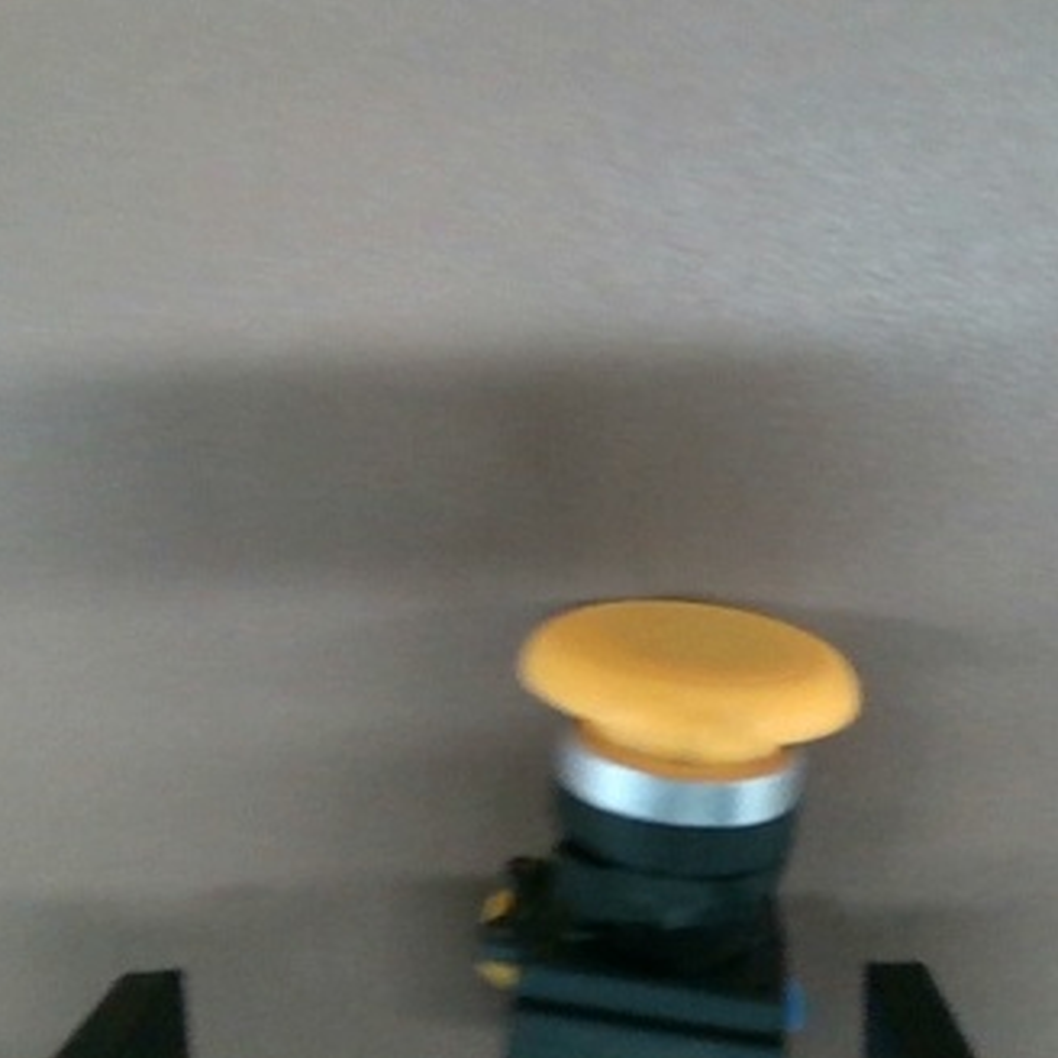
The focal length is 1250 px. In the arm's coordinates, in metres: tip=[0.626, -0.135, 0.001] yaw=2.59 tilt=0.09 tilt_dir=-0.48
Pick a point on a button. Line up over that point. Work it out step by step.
Button: at (662, 956)
Spot straight below the gripper: (525, 998)
Offset right in the image ≈ 0.019 m
Offset up in the image ≈ 0.014 m
Image right, in the arm's axes = (cos(yaw), sin(yaw)) = (cos(2.59), sin(2.59)) = (-0.852, 0.524)
Image up, in the arm's axes = (-sin(yaw), cos(yaw)) = (-0.524, -0.852)
Move = offset right × image right + offset up × image up = 0.019 × (-0.852, 0.524) + 0.014 × (-0.524, -0.852) = (-0.024, -0.002) m
Goal = tip + move = (0.626, -0.135) + (-0.024, -0.002) = (0.602, -0.137) m
Length of the move = √((-0.024)² + (-0.002)²) = 0.024 m
Lined up already (within 0.02 m)? 0.024 ≥ 0.02, so no
